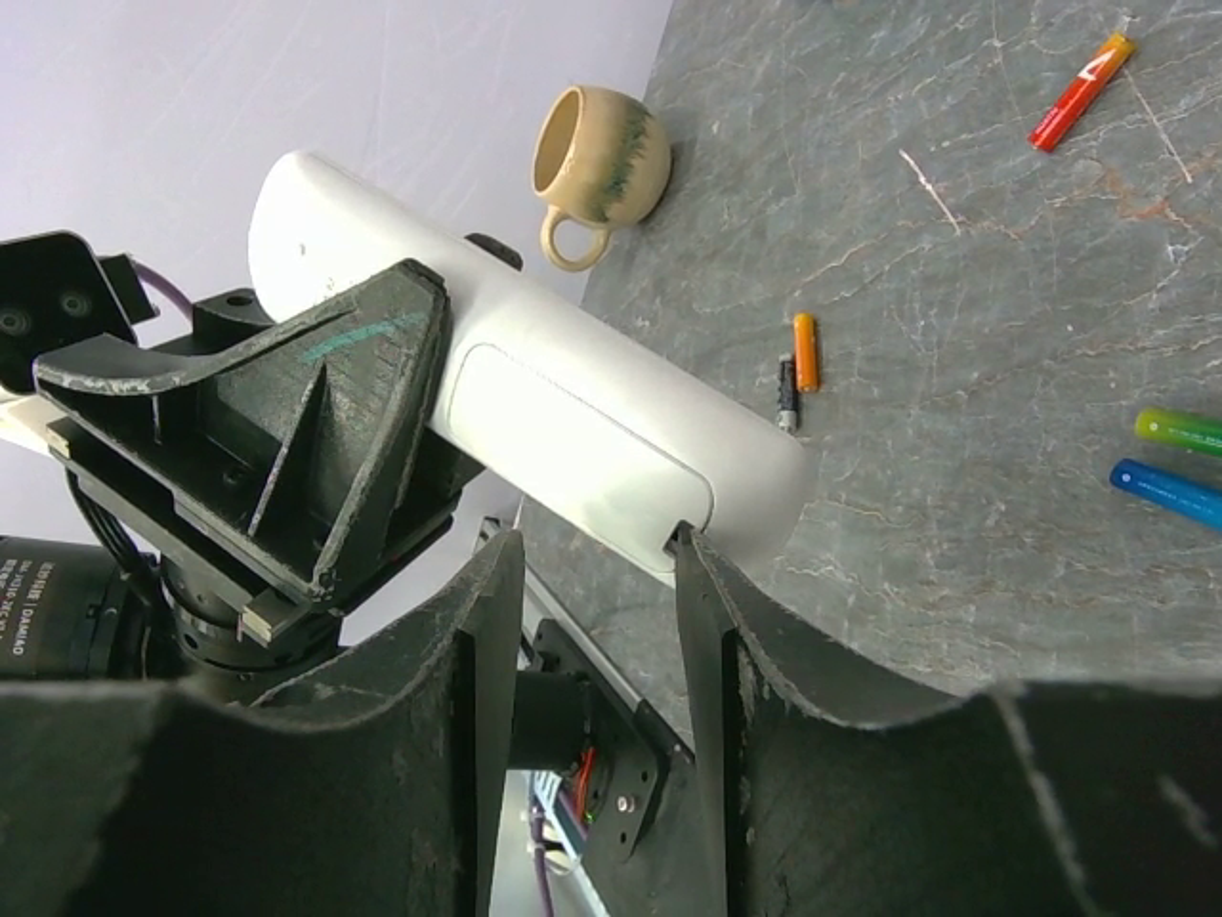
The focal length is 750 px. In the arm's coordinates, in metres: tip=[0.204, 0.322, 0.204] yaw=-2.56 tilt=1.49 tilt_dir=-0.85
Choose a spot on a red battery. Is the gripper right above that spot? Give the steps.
Red battery: pixel (1117, 48)
Where the gripper would land: (649, 562)
Offset right in the picture ≈ 0.081 m
Offset up in the picture ≈ 0.204 m
Picture right, in the arm's axes = (cos(yaw), sin(yaw)) = (cos(-2.56), sin(-2.56)) = (-0.836, -0.549)
Picture up, in the arm's axes = (-sin(yaw), cos(yaw)) = (0.549, -0.836)
Move = offset right × picture right + offset up × picture up = 0.081 × (-0.836, -0.549) + 0.204 × (0.549, -0.836) = (0.044, -0.215) m
New position = tip + move = (0.204, 0.322) + (0.044, -0.215) = (0.248, 0.107) m
Distance to move = √(0.044² + (-0.215)²) = 0.219 m
Lined up (within 0.02 m)? 0.219 ≥ 0.02, so no
